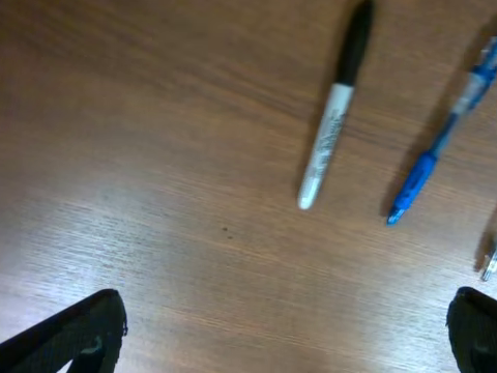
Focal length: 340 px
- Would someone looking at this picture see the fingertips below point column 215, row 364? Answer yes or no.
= no
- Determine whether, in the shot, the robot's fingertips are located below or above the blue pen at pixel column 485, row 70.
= below
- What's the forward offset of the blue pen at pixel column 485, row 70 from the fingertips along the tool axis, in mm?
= 142
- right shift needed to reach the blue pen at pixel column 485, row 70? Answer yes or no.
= yes
